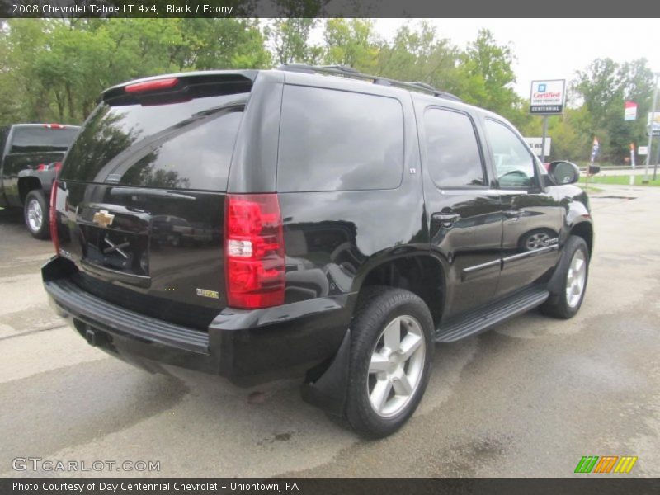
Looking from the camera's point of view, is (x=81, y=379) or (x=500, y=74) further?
(x=500, y=74)

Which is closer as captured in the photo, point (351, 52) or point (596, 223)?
point (596, 223)

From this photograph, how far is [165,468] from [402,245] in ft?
5.51

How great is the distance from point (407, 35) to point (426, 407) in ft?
115

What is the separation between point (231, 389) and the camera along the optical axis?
2.23 meters

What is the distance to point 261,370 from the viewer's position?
219 cm

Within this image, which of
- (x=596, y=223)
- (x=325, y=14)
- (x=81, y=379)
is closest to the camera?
(x=81, y=379)

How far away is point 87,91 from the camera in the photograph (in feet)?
48.4

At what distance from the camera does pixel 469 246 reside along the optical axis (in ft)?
10.7

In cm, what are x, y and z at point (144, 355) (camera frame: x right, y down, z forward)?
(-88, 51, 234)

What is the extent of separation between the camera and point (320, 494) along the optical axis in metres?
2.33

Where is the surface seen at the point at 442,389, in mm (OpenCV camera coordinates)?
(775, 979, 3393)

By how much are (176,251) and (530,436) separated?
2222 mm

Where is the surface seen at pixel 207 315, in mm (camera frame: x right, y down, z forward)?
(-569, 316, 2289)

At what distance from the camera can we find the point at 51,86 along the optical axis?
1430 cm

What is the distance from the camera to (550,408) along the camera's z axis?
3.16 meters

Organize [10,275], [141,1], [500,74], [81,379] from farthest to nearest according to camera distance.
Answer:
[500,74]
[141,1]
[10,275]
[81,379]

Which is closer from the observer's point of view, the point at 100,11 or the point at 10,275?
the point at 10,275

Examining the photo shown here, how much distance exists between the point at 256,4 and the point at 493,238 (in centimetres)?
2333

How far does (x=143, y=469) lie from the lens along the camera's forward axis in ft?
8.15

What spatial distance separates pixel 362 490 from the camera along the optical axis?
2.36m

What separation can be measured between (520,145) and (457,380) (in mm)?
2060

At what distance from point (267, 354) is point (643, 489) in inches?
77.6
